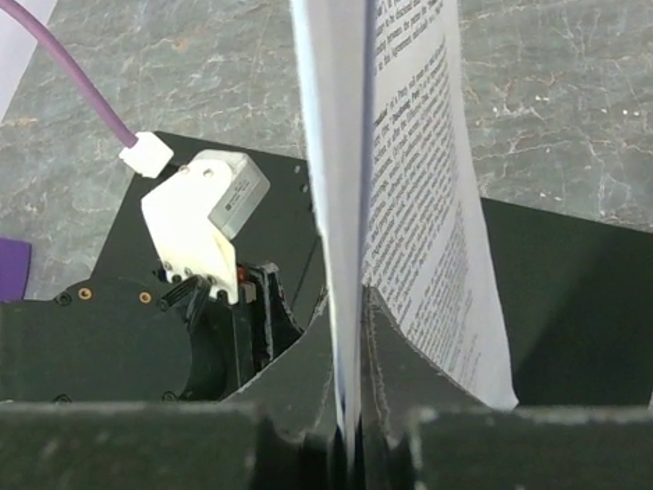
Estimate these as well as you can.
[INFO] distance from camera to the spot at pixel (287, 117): 534mm
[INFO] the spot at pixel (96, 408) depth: 35mm
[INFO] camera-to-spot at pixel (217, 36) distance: 608mm
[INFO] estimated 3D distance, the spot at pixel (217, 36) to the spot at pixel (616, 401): 488mm
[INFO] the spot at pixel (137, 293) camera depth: 226mm
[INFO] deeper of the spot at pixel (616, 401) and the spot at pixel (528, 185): The spot at pixel (528, 185)
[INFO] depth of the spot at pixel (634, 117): 386mm
